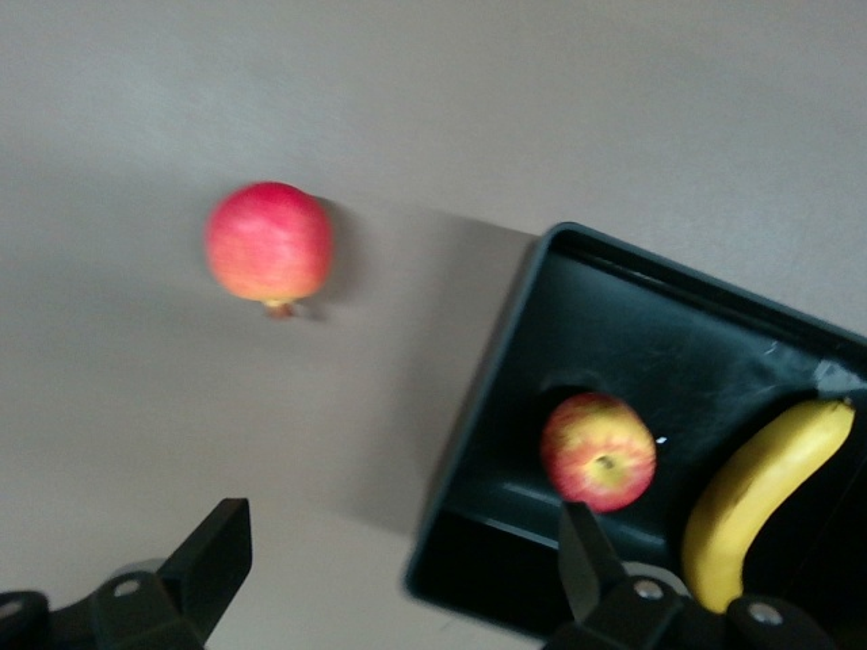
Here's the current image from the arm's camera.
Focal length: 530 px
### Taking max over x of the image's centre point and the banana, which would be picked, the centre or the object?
the object

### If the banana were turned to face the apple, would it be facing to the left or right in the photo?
left

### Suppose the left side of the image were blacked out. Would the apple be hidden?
no

